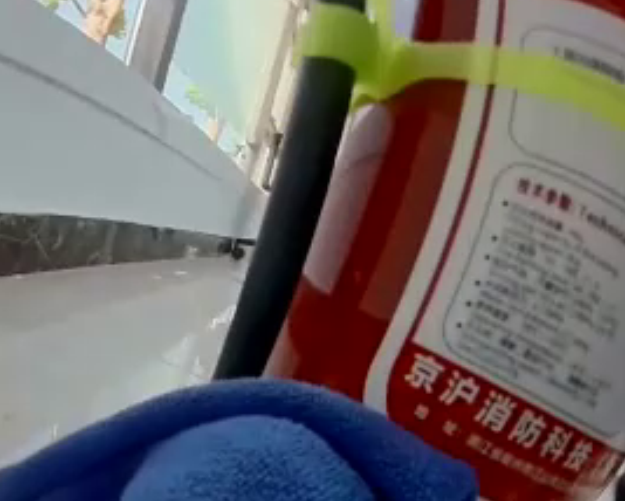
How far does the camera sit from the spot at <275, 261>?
The depth is 3.6 inches.
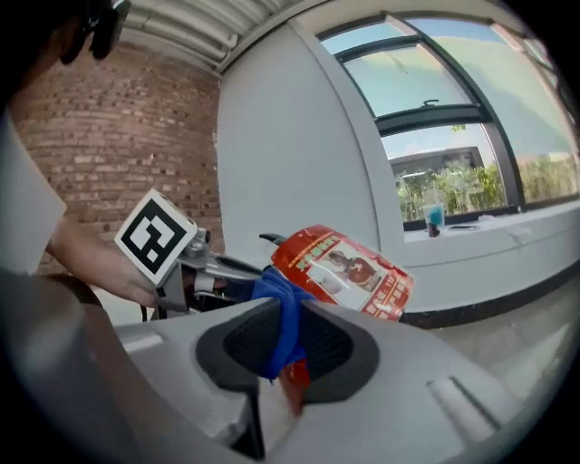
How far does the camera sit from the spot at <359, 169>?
The depth is 19.8 inches.
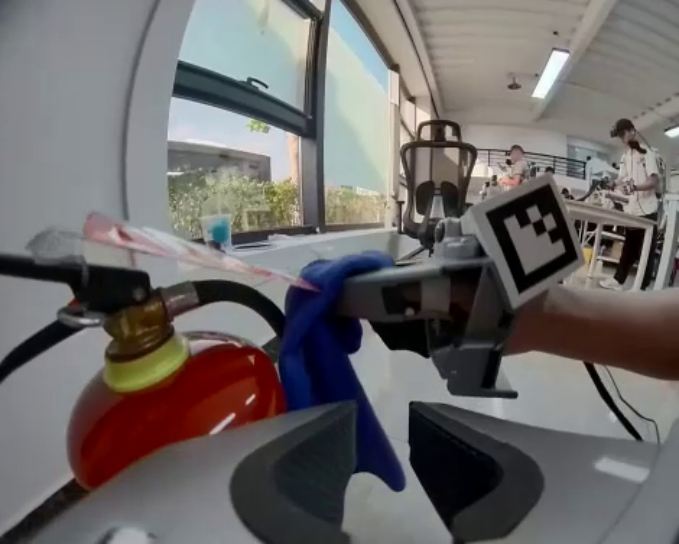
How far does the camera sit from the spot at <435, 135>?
The depth is 49.6 inches.
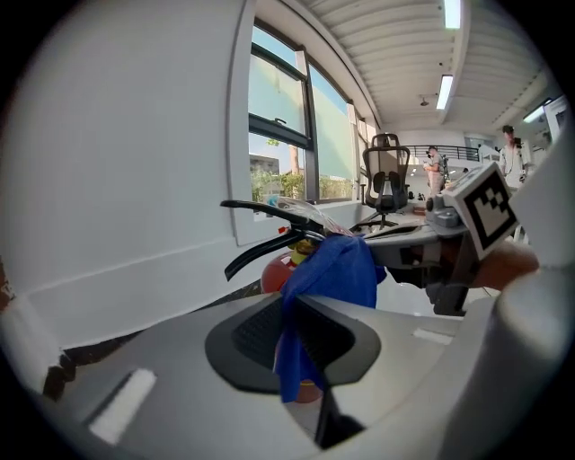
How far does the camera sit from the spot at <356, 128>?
The depth is 90.4 inches.
